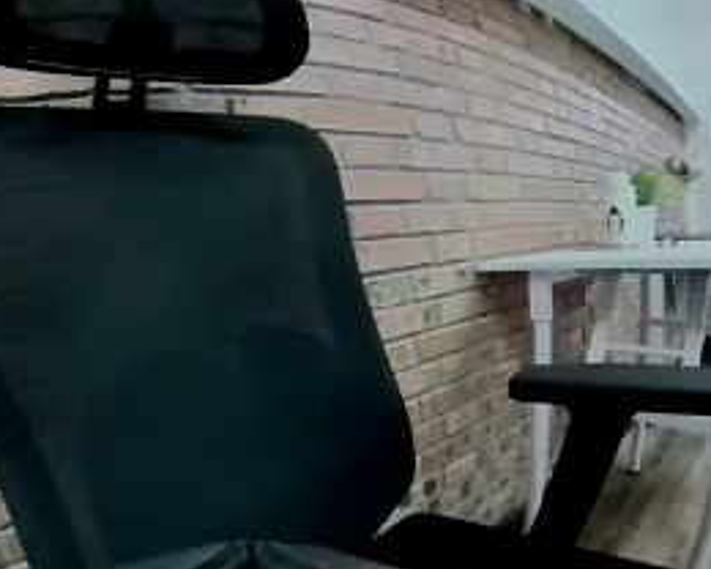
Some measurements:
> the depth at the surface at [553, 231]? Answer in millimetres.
About 1260 millimetres.
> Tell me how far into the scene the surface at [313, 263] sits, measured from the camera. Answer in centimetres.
About 56.1 centimetres.
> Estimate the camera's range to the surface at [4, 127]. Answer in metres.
About 0.339 metres.
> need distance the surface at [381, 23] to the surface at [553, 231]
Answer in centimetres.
About 76.7 centimetres.
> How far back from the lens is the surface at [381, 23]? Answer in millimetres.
About 891 millimetres.
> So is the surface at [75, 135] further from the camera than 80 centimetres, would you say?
No.
